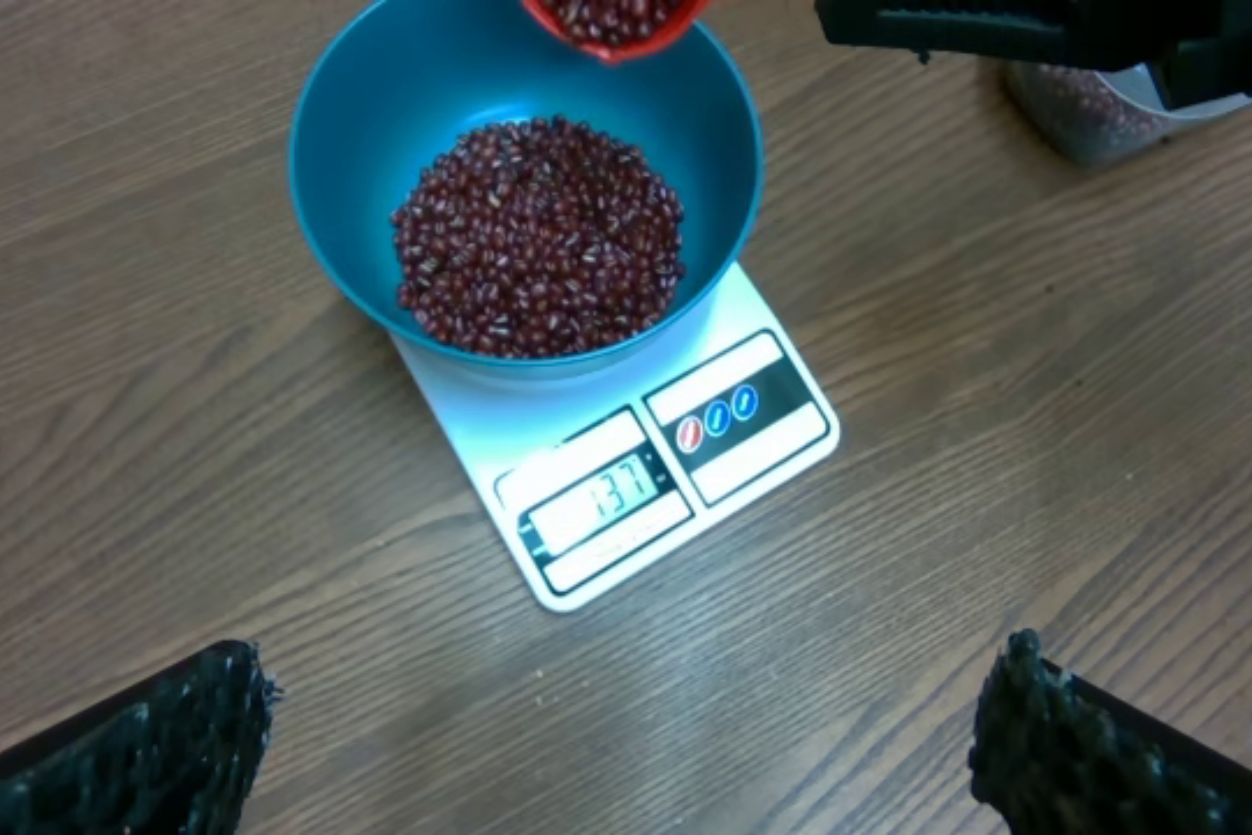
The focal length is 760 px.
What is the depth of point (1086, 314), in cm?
37.7
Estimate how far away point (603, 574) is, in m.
0.311
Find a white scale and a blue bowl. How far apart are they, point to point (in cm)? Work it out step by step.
White scale: at (615, 455), depth ≈ 32.2 cm
Blue bowl: at (439, 68), depth ≈ 31.4 cm
Gap in the image plane ≈ 17.8 cm
Depth gap = 32.2 − 31.4 = 0.8 cm
Total distance = √(gap in the image plane² + depth gap²) = √(17.8² + 0.8²) = 17.8 cm
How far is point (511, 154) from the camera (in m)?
0.330
